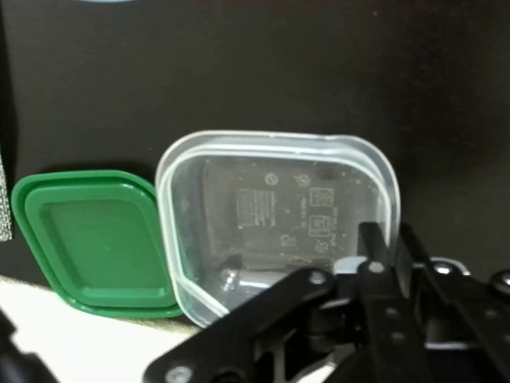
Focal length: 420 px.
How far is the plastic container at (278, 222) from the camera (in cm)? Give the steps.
Physical size ≈ 10.4 cm
Opposite edges: (165, 244), (381, 151)
Apparent size = √((381 - 165)² + (244 - 151)²) = 235 px
Depth = focal length · physical size / apparent size = 420 · 10.4 / 235 = 18.6 cm
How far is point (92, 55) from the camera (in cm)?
17.8
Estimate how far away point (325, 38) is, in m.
0.157
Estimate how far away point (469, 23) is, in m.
0.145
